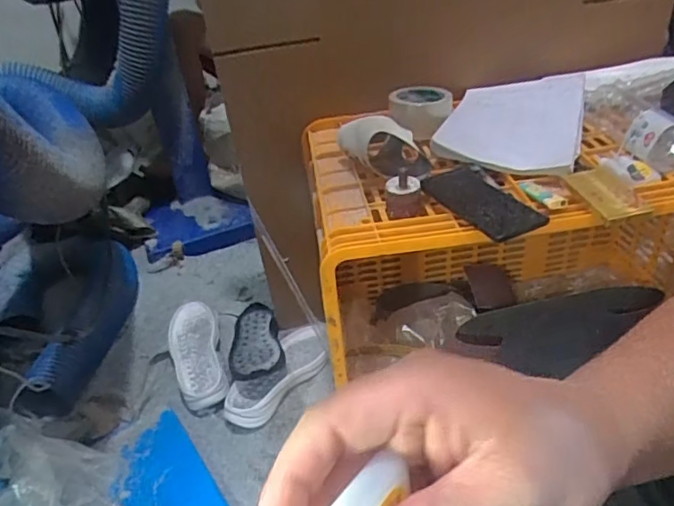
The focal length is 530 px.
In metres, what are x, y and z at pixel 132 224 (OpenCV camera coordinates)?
(-0.548, -0.075, 1.430)

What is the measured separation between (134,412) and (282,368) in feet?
0.964

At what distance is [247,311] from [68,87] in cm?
71.5

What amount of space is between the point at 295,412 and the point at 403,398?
0.890 meters

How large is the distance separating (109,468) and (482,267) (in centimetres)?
80.1

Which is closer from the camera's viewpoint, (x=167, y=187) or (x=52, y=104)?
(x=52, y=104)

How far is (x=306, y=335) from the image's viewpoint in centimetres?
113.3

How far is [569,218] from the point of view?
61.5 cm

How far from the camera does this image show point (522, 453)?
17.0cm

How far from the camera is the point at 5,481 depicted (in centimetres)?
57.1

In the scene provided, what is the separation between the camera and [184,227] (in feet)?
4.928

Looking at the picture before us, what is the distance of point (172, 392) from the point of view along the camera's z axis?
1.086 metres

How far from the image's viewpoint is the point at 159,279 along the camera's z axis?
1.395 metres

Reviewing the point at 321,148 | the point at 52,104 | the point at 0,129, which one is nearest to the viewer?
the point at 0,129

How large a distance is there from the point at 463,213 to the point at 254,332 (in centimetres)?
63.4

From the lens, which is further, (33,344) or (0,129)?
(33,344)

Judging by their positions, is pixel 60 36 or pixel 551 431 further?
pixel 60 36

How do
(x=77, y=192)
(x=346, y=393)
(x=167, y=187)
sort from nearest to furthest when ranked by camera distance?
(x=346, y=393), (x=77, y=192), (x=167, y=187)

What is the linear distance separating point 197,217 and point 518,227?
1.130 metres

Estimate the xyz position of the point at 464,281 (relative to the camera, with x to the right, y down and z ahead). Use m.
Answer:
(0.279, 0.061, 1.156)

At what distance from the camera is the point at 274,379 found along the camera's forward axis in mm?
1039

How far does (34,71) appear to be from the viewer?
1295 mm

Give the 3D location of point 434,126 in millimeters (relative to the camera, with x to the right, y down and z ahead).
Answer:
(149, -192, 801)
